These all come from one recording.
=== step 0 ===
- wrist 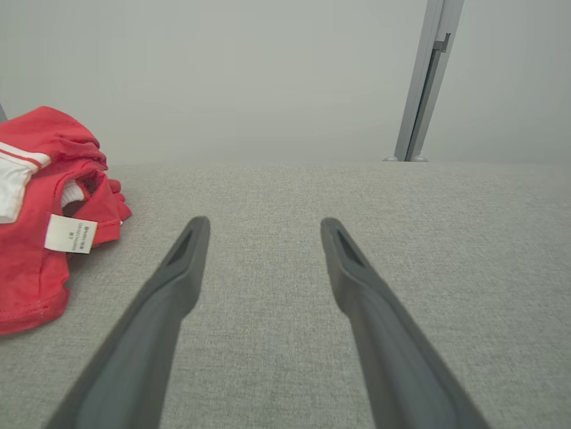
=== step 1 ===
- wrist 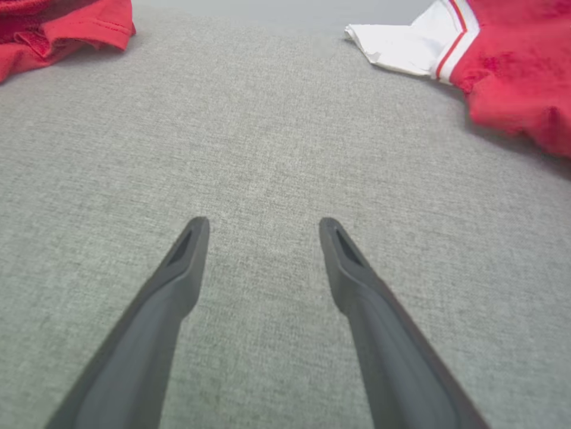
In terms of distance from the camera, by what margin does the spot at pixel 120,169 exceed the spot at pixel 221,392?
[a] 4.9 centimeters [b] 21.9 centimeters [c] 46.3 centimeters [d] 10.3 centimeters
a
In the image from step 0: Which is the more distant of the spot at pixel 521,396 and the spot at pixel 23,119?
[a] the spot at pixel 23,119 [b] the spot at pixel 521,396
a
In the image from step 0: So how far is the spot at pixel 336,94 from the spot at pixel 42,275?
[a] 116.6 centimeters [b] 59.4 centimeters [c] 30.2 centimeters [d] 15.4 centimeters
b
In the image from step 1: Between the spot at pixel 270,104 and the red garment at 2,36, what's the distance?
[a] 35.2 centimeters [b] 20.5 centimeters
b
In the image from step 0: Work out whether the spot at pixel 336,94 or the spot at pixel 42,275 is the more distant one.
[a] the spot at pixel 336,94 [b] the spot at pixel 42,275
a
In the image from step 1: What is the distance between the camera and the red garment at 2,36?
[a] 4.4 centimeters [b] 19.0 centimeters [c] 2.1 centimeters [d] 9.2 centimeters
b
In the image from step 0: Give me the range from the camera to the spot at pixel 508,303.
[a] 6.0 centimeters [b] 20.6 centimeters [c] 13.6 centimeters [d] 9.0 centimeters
b
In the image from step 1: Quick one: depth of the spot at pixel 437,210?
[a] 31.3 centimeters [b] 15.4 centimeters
b
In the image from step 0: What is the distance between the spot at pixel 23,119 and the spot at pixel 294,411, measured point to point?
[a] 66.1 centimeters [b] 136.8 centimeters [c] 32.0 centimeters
c
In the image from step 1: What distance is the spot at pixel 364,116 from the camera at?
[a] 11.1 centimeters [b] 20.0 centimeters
b
